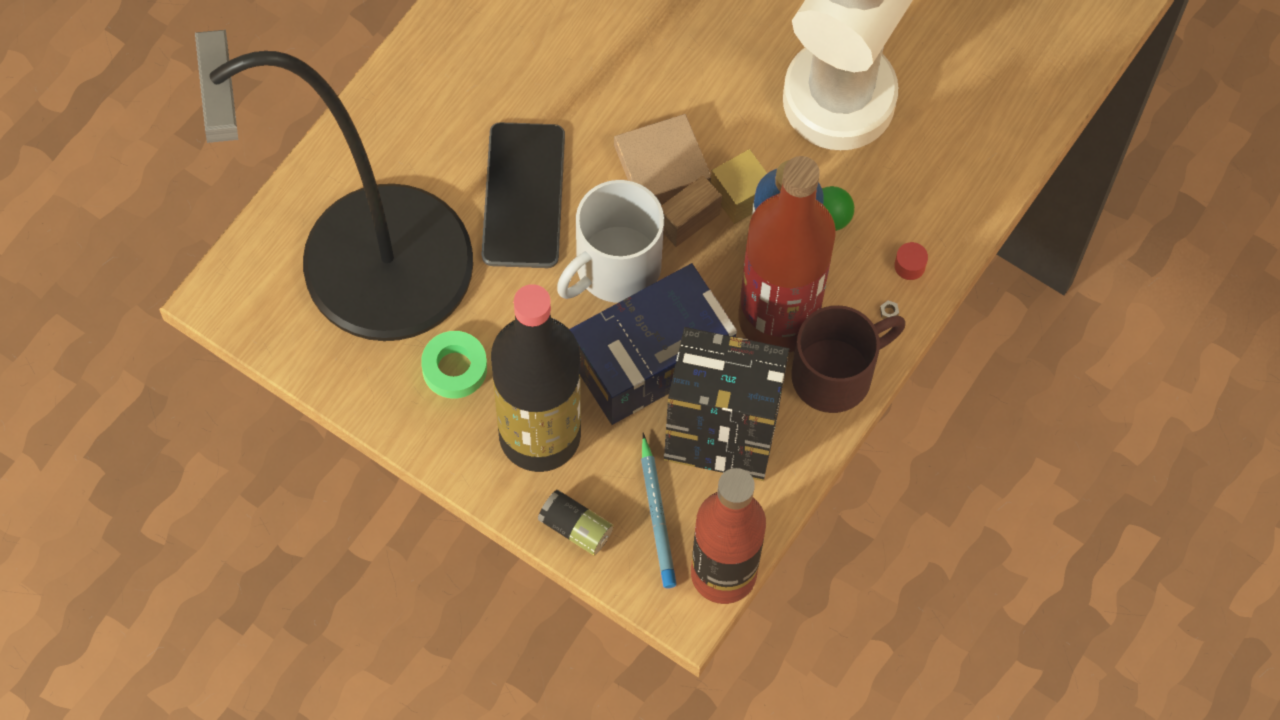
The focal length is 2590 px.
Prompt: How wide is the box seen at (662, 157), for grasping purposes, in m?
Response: approx. 0.07 meters

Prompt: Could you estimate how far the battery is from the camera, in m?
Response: approx. 2.32 meters

